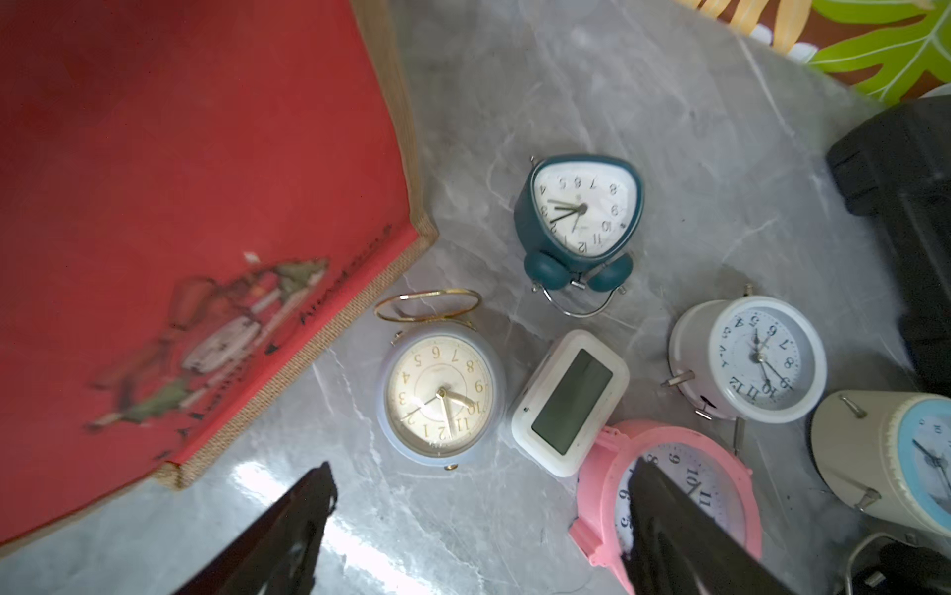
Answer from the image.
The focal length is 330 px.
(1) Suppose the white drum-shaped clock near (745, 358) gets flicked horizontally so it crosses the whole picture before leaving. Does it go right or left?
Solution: Left
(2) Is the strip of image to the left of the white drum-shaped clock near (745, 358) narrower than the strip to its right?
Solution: No
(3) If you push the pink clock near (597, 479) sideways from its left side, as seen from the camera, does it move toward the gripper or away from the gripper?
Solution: Away from the gripper
